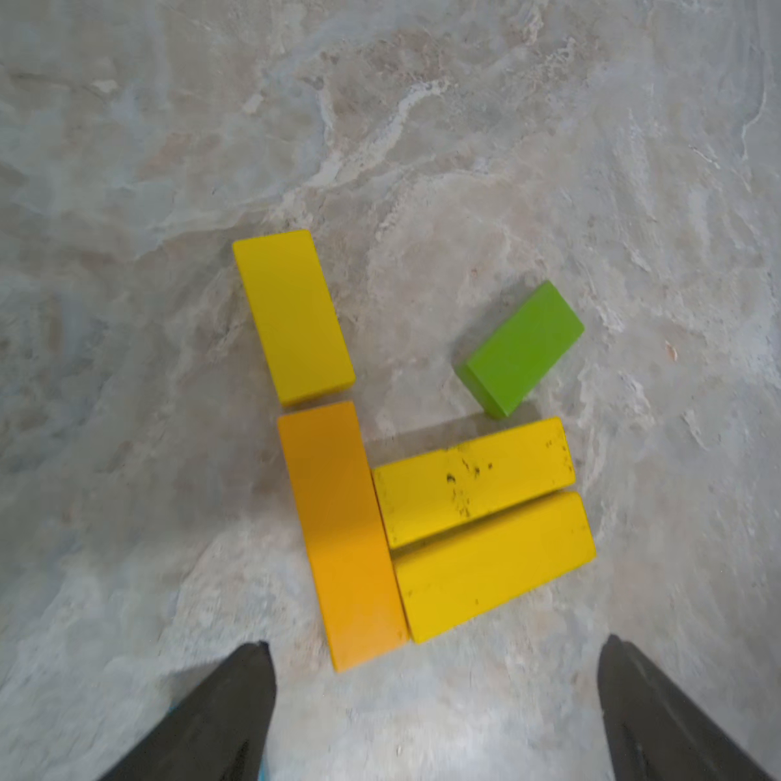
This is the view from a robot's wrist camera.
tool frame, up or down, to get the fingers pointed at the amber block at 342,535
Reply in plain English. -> The gripper should go down.
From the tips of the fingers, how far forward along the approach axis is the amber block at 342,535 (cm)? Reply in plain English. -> The amber block at 342,535: 5.9 cm.
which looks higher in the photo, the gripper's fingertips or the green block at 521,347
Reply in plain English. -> The green block at 521,347 is higher in the photo.
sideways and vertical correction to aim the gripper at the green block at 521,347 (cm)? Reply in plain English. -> 3.8 cm right and 2.0 cm up.
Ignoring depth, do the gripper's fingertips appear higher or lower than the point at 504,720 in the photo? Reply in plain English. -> In the photo, the gripper's fingertips appear higher than the point at 504,720.
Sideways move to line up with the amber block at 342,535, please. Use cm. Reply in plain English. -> That's 3.5 cm left.
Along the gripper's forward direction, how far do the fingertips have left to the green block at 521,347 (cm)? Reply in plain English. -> Still 13.1 cm.
